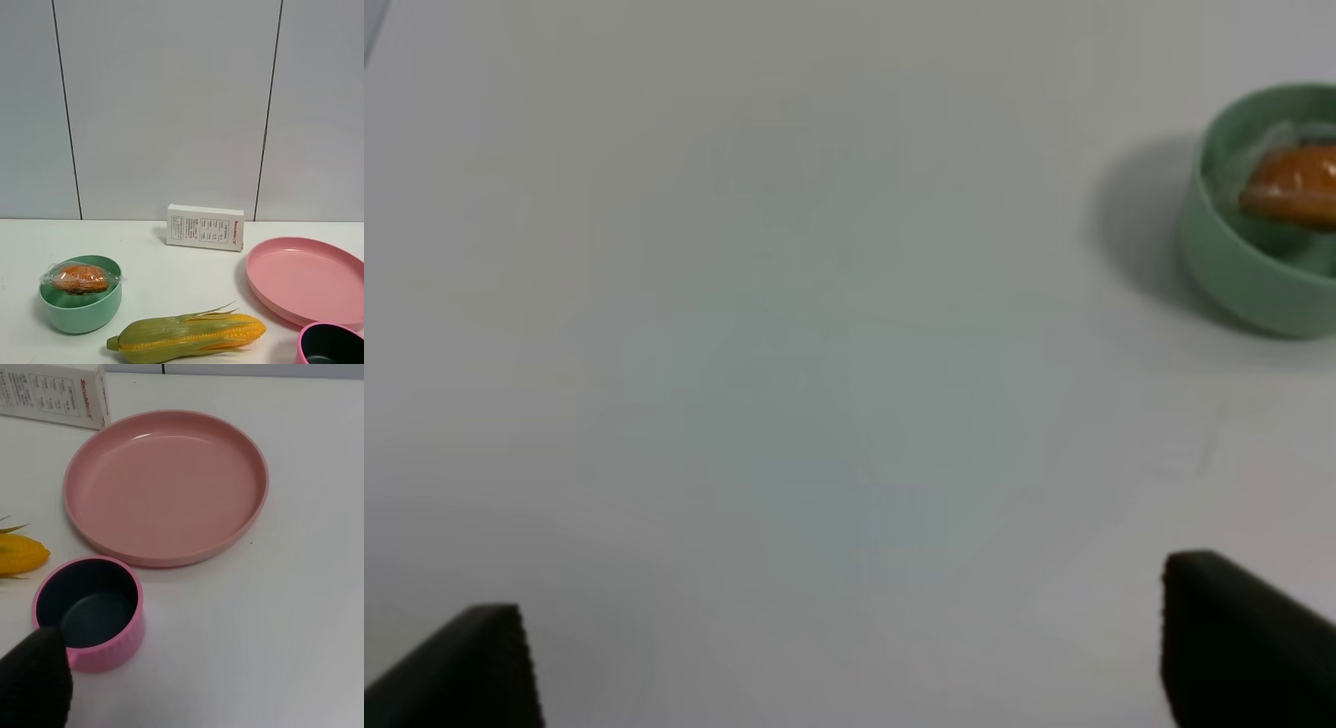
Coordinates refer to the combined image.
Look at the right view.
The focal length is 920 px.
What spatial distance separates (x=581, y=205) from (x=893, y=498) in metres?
0.223

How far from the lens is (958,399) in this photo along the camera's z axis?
1.330 ft

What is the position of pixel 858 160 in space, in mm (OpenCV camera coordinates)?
(5, -103, 482)

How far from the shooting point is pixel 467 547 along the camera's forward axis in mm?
373

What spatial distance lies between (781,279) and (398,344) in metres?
0.177

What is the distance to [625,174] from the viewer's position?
18.90 inches

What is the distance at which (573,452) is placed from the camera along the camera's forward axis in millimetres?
395

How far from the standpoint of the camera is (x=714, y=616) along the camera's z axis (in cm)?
35.6

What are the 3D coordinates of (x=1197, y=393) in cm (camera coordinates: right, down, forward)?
(15.2, 1.6, 40.6)

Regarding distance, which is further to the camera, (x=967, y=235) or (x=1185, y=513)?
(x=967, y=235)

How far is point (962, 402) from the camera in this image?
404 millimetres

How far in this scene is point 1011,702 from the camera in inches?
13.32

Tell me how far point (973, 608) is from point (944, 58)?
0.314 metres

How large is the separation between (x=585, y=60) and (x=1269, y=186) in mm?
366

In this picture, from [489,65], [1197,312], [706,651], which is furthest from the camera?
[489,65]

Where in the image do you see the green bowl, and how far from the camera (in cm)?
(1252, 264), 38.9 cm

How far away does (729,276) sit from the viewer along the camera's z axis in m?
0.443

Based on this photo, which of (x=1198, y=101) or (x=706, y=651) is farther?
(x=1198, y=101)
